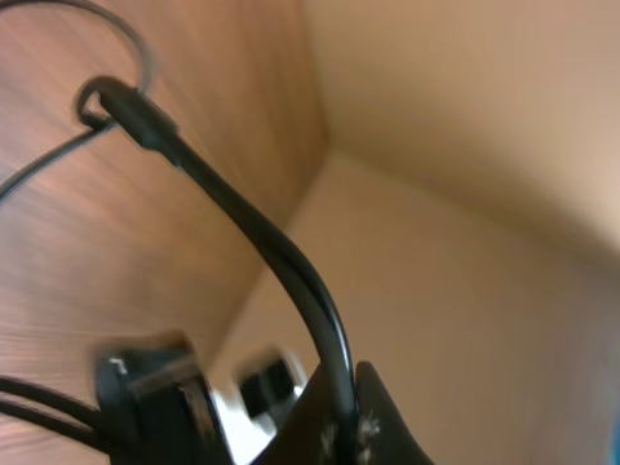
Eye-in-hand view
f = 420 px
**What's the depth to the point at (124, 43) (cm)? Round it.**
About 38cm.

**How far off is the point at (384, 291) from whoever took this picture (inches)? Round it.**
I'd estimate 35in.

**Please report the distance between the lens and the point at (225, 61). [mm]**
That's 512mm.

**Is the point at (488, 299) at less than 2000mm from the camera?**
Yep.

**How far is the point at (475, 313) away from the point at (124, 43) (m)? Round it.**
It's about 0.77m.

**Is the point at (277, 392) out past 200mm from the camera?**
Yep.

